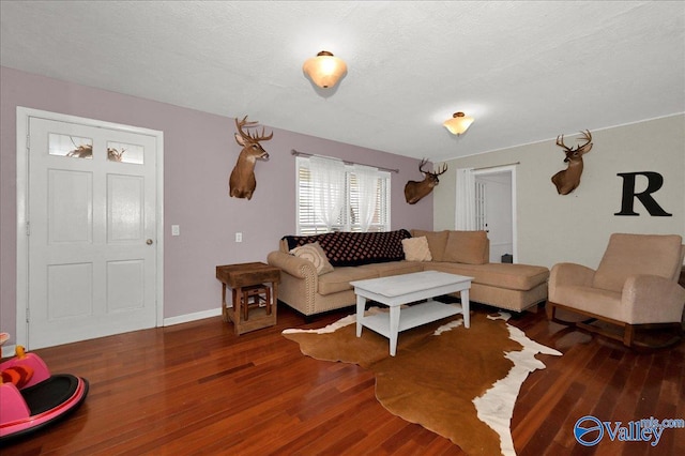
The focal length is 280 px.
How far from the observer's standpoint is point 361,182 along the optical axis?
4.75m

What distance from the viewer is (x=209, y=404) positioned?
1.73 metres

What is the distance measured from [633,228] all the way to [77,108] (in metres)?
6.45

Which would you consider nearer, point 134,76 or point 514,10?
point 514,10

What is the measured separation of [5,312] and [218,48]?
285cm

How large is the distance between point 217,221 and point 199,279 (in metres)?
0.72

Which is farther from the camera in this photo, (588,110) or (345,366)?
(588,110)

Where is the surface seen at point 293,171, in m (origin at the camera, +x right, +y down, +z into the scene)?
(-0.70, -0.81, 3.98)

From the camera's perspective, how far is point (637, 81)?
254 cm

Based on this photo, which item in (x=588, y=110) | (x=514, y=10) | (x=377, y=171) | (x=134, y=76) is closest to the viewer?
(x=514, y=10)

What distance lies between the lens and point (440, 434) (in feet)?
4.85

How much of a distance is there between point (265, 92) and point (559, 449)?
11.1 ft

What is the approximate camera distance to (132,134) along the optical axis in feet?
9.42

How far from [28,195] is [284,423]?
9.59 ft

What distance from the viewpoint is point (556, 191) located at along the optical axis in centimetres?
422

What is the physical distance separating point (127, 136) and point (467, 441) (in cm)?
378

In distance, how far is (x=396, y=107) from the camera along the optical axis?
3.15m

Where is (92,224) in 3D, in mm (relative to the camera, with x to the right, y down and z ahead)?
(-2444, -37, 2707)

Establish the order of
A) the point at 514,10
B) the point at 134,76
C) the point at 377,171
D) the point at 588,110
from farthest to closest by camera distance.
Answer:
1. the point at 377,171
2. the point at 588,110
3. the point at 134,76
4. the point at 514,10

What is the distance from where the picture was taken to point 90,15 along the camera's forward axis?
5.70ft

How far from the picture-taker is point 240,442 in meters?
1.43

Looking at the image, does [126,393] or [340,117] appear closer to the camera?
[126,393]

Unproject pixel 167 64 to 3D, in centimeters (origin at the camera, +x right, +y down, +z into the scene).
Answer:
(-144, -134, 228)
